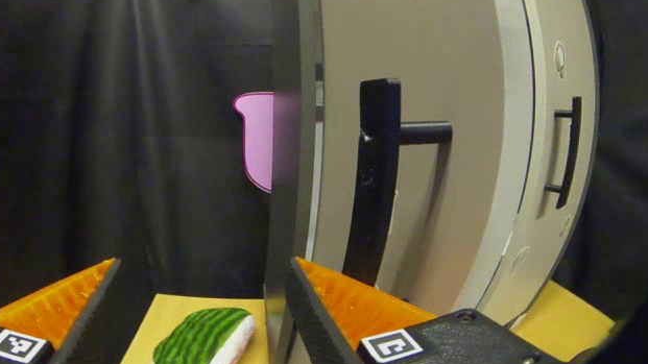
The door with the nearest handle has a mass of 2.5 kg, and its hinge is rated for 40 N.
Query: what is distance of the point at (189,127) to the camera
Report lengths in meters.
Result: Approx. 0.828 m.
Query: Please tell me the depth of the point at (53,54) as seen from the camera. Report lengths in meters.
Result: Approx. 0.399 m.
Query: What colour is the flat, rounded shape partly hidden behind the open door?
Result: Pink with a darker pink edge.
Query: distance from camera to the point at (201,352) in meters?
Result: Approx. 0.487 m.
Query: How far are the point at (201,352) and the point at (189,127) from each other in meters?
Result: Approx. 0.641 m.
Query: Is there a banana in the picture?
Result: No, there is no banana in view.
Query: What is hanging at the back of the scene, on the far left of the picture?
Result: It is a dark curtain or cloth.
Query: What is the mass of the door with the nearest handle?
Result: The door's mass is 2.5 kg.
